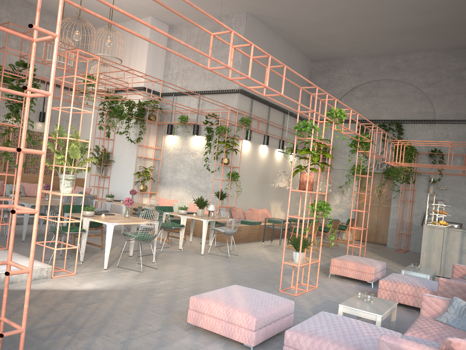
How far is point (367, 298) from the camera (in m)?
5.112
